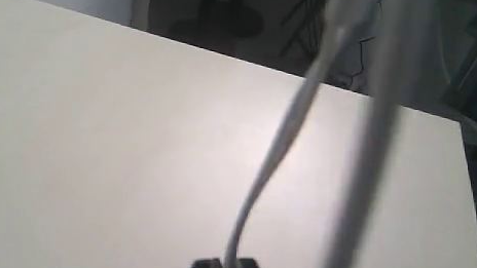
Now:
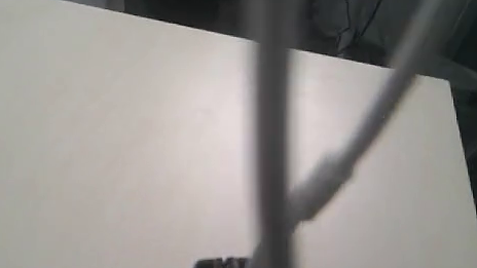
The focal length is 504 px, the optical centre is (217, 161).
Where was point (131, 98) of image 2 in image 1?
[152, 110]
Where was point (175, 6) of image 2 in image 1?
[192, 39]
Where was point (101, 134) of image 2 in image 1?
[121, 140]
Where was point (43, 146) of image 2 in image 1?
[66, 147]
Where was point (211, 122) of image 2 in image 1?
[228, 140]
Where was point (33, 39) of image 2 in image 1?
[63, 48]
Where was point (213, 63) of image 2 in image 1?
[233, 86]
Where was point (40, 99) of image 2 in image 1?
[66, 103]
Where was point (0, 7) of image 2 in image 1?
[34, 17]
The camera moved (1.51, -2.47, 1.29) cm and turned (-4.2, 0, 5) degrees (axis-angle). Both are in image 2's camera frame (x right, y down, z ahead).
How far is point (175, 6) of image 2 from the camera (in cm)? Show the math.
Match in image 1: (192, 39)
Lens distortion: small
Without the rotation = (192, 39) rotated by (4.2, 0, -5) degrees = (179, 2)
Shift in x = 179 - 175 = 4 px, too small to triangulate
Estimated depth ≈ 214.6 cm
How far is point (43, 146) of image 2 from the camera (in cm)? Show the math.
Match in image 1: (66, 147)
Lens distortion: small
Without the rotation = (66, 147) rotated by (4.2, 0, -5) degrees = (63, 123)
Shift in y = 123 - 146 = -23 px
Pixels from centre = 123 - 161 = -38 px
Depth = (focal length · move down - pixels from centre · move ahead) / shift = (504 · (-2.47) - (-38) · 1.29) / (-23) = (-1244.88 - (-49.02)) / (-23) = -1195.86 / (-23) = 52.0 cm
